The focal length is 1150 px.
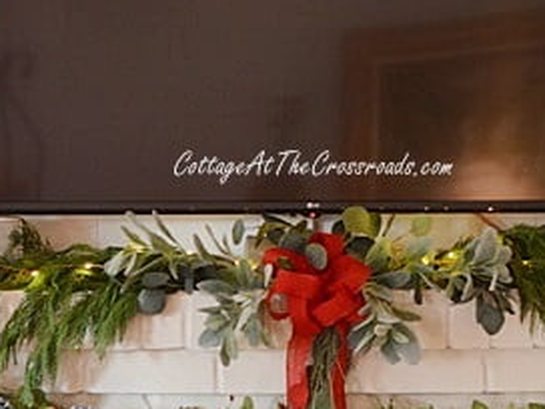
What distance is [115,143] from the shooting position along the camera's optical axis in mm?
1837

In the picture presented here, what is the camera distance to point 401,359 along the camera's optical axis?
65.2 inches

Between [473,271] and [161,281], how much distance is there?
45 cm

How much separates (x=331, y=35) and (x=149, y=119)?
32cm

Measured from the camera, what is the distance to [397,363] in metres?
1.67

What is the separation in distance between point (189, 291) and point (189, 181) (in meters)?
0.22

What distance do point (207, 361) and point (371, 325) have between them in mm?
253

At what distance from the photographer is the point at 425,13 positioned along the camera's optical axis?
183 centimetres

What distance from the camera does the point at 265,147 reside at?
1.83 meters

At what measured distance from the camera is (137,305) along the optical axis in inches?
66.3

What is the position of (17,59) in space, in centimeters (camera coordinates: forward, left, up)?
(184, 41, 23)

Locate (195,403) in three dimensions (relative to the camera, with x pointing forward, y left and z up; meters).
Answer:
(1.72, 0.11, -0.30)

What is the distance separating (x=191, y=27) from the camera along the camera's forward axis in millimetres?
1838

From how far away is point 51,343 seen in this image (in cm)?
168

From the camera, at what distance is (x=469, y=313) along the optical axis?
5.49 feet

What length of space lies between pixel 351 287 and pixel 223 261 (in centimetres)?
20

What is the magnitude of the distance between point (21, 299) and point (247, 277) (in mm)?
346

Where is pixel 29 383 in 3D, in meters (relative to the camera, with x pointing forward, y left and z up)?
(1.68, 0.35, -0.26)
